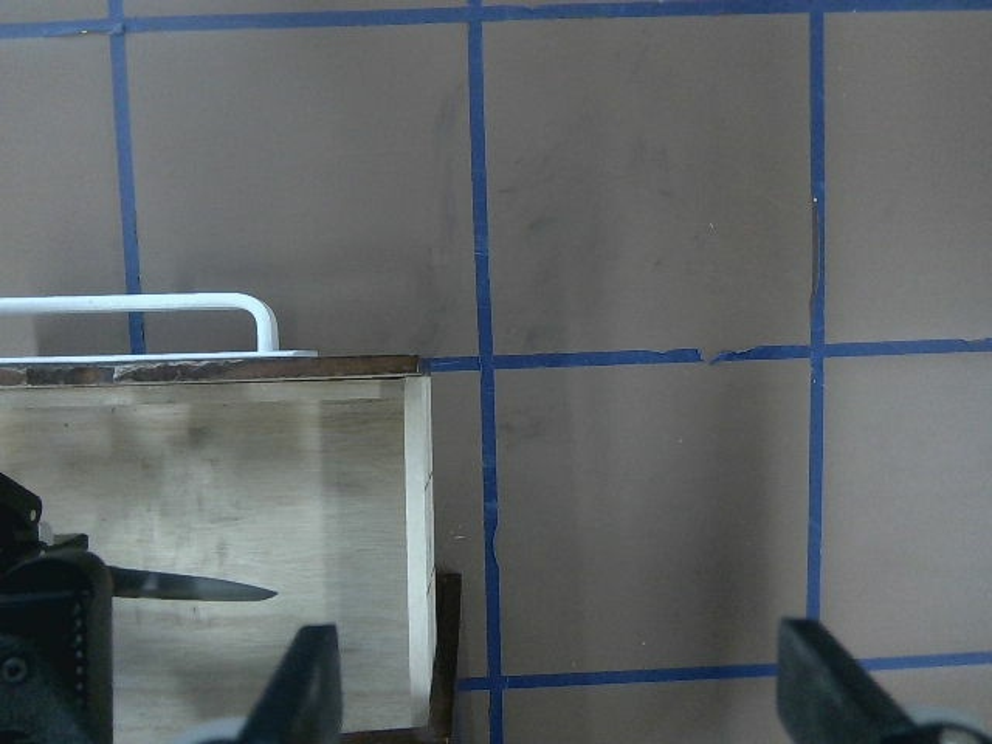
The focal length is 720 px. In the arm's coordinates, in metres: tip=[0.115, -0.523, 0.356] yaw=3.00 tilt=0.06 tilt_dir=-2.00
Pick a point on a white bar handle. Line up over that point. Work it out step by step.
White bar handle: at (202, 301)
Where the gripper would land: (509, 434)
Offset right in the image ~ -0.158 m
Offset up in the image ~ 0.090 m
Image right, in the arm's axes = (cos(yaw), sin(yaw)) = (cos(3.00), sin(3.00)) = (-0.990, 0.141)
Image up, in the arm's axes = (-sin(yaw), cos(yaw)) = (-0.141, -0.990)
Move = offset right * image right + offset up * image up = -0.158 * (-0.990, 0.141) + 0.090 * (-0.141, -0.990) = (0.144, -0.111) m
Goal = tip + move = (0.115, -0.523) + (0.144, -0.111) = (0.259, -0.634) m
Length of the move = sqrt(0.144**2 + (-0.111)**2) = 0.182 m
Lined up to begin with (within 0.02 m)? 0.182 >= 0.02, so no
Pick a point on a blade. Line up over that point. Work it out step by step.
Blade: at (143, 585)
Where the gripper would land: (509, 434)
Offset right in the image ~ -0.203 m
Offset up in the image ~ -0.062 m
Image right, in the arm's axes = (cos(yaw), sin(yaw)) = (cos(3.00), sin(3.00)) = (-0.990, 0.141)
Image up, in the arm's axes = (-sin(yaw), cos(yaw)) = (-0.141, -0.990)
Move = offset right * image right + offset up * image up = -0.203 * (-0.990, 0.141) + (-0.062) * (-0.141, -0.990) = (0.210, 0.033) m
Goal = tip + move = (0.115, -0.523) + (0.210, 0.033) = (0.325, -0.490) m
Length of the move = sqrt(0.210**2 + 0.033**2) = 0.213 m
Lined up to begin with (within 0.02 m)? 0.213 >= 0.02, so no
